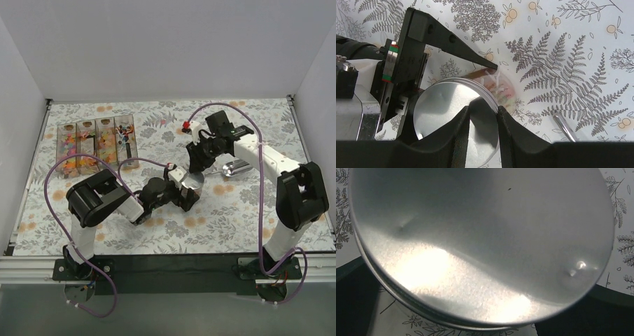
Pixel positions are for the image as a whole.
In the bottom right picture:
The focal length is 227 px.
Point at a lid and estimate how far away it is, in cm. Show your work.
Pixel: (480, 214)
Endpoints: (356, 238), (608, 191)
Size in pixels = sqrt((608 - 356)^2 + (238 - 191)^2) = 256 px
Physical size: about 8.0 cm
Depth = focal length * physical size / size in pixels = 227 * 8.0 / 256 = 7.1 cm
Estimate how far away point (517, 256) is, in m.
0.062
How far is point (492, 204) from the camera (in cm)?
6.8
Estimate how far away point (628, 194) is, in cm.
21.4
